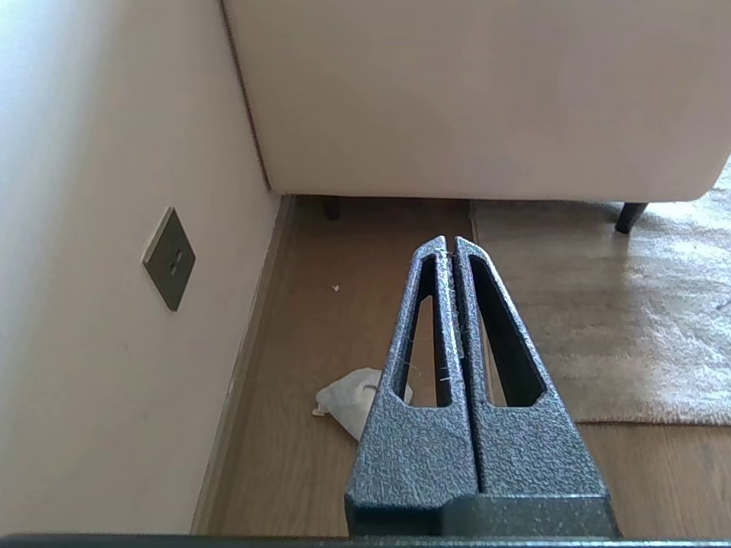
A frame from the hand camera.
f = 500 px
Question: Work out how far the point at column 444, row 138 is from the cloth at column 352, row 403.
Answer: My estimate is 0.458 m.

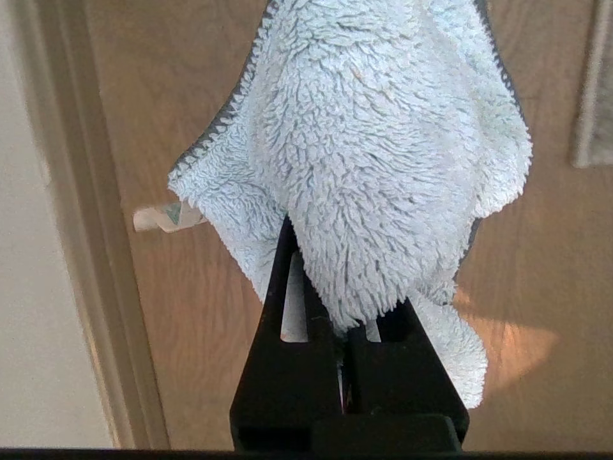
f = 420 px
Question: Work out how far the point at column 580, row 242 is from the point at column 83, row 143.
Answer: My estimate is 0.432 m.

